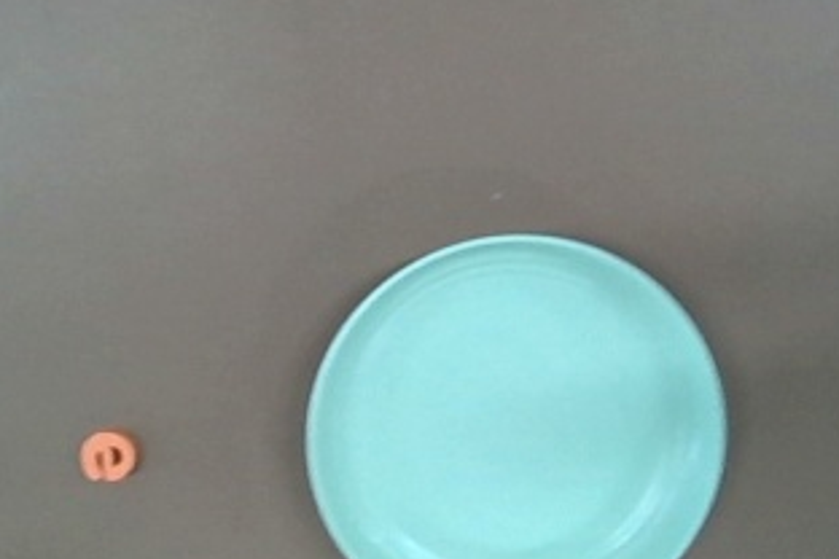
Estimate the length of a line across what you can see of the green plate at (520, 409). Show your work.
Real size ≈ 19.9 cm
Opposite edges: (307, 436), (724, 436)
Size in pixels = 724 − 307 = 417 px
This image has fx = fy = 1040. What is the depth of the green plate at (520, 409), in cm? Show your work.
Depth = focal length × real size ÷ size in pixels = 1040 × 19.9 ÷ 417 = 49.6 cm
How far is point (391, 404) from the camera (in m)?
0.512
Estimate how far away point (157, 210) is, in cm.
50.3
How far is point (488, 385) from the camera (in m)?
0.512
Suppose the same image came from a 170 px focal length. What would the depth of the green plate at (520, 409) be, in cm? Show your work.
Depth = focal length × real size ÷ size in pixels = 170 × 19.9 ÷ 417 = 8.1 cm
